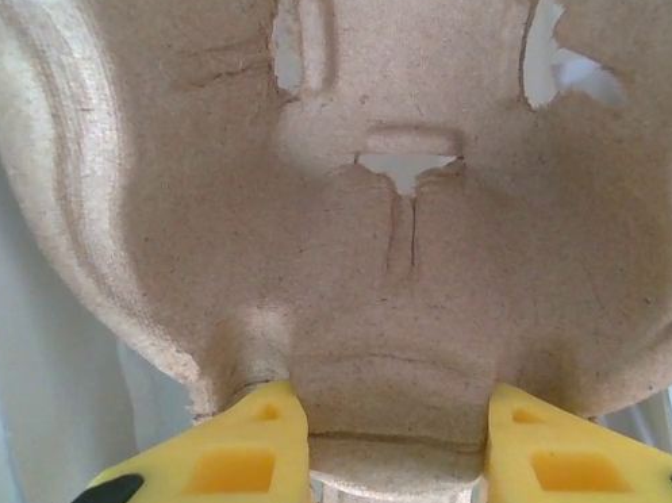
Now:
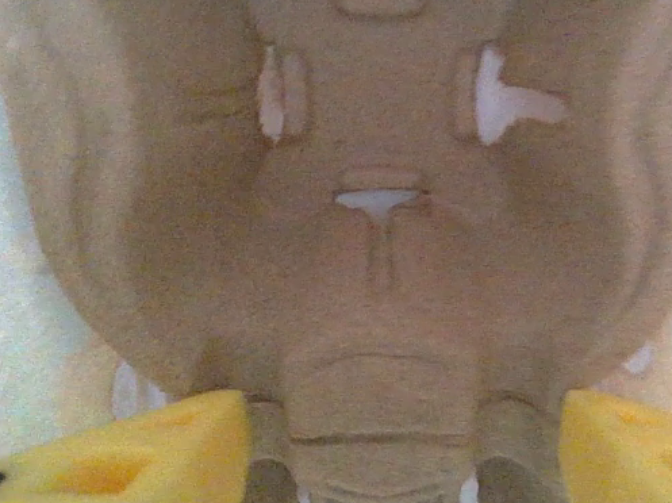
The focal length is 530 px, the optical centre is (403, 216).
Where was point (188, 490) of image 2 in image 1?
on the gripper
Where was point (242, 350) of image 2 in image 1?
moved
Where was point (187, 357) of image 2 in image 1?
moved
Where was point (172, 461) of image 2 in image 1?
on the gripper
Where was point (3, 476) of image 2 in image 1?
on the gripper
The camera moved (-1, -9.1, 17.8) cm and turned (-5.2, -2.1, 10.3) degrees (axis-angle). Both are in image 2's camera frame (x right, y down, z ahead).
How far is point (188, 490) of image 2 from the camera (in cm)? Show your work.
In image 1: it moves with the camera, so can't triangulate
Depth ≈ 6.9 cm
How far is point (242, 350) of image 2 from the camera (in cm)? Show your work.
In image 1: it moved, so can't triangulate
Depth ≈ 8.8 cm
